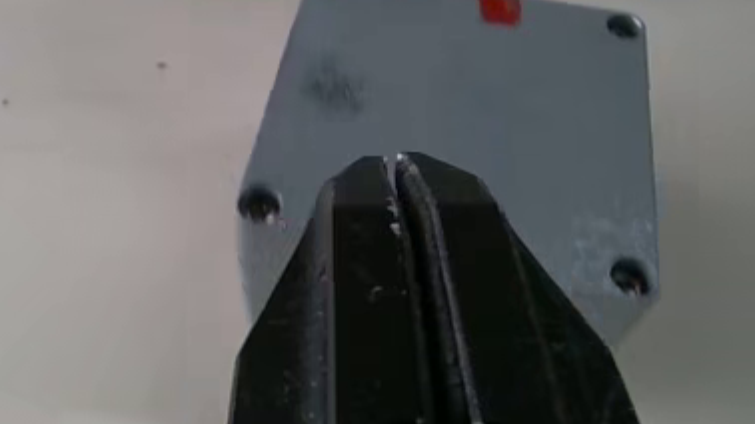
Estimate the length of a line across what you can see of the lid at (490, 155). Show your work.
Physical size ≈ 7.9 cm
Opposite edges: (255, 139), (651, 166)
Apparent size = √((651 − 255)² + (166 − 139)²) = 397 px
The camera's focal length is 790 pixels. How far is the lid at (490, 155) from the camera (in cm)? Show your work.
Depth = focal length × physical size ÷ apparent size = 790 × 7.9 ÷ 397 = 15.7 cm
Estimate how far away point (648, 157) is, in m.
0.157
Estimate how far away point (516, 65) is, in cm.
17.1
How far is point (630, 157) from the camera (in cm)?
15.7
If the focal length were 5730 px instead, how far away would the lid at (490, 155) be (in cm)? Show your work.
Depth = focal length × physical size ÷ apparent size = 5730 × 7.9 ÷ 397 = 114.0 cm
